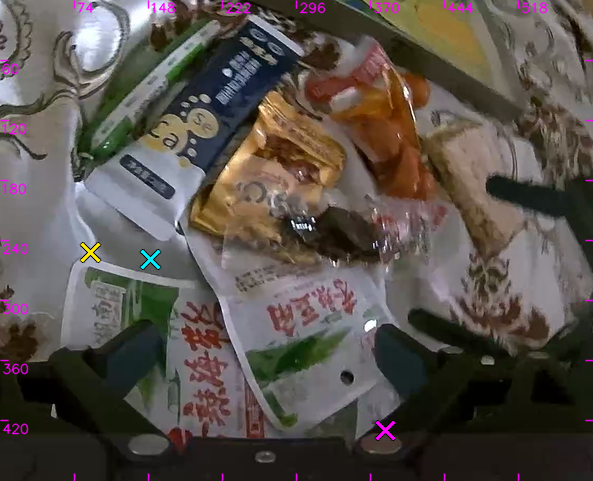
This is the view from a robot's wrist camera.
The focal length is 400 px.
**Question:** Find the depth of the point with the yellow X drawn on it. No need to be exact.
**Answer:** 15 cm

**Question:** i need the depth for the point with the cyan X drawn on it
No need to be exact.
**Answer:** 16 cm

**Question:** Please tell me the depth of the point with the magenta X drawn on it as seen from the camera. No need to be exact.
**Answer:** 7 cm

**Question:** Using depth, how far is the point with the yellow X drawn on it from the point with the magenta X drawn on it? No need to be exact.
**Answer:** 13 cm

